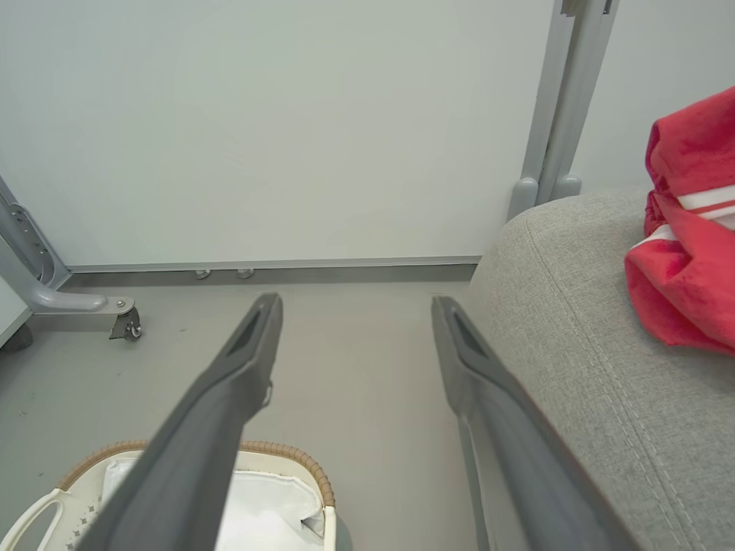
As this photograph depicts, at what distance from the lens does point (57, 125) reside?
1.918 feet

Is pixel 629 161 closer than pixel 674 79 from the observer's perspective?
No

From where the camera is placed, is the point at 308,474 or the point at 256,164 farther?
the point at 256,164

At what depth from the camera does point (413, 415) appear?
0.57 m

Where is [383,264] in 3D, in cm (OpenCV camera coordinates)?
(3.0, -2.2, 75.3)

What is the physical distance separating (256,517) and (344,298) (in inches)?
16.79

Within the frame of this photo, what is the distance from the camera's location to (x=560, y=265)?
311mm

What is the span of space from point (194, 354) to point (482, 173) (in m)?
0.60

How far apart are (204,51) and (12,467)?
2.270 feet

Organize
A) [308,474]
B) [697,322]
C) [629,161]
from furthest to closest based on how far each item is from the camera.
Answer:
[629,161]
[308,474]
[697,322]

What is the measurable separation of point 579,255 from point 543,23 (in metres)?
0.38

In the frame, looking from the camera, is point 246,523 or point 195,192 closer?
point 246,523

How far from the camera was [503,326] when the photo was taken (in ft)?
1.09

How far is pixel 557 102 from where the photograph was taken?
0.57 m

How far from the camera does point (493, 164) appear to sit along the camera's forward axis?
61.9cm

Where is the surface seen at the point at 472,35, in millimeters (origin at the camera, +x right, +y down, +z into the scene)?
(140, -323, 509)

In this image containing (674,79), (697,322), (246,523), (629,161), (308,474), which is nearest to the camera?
(697,322)

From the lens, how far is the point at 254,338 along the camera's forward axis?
89 millimetres

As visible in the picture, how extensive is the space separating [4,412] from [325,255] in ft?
2.08

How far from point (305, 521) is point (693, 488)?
1.096 feet

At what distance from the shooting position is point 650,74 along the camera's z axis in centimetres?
53.4

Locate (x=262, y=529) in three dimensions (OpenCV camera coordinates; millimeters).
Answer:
(-119, 289, 416)

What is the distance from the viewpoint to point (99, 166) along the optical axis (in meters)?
0.63
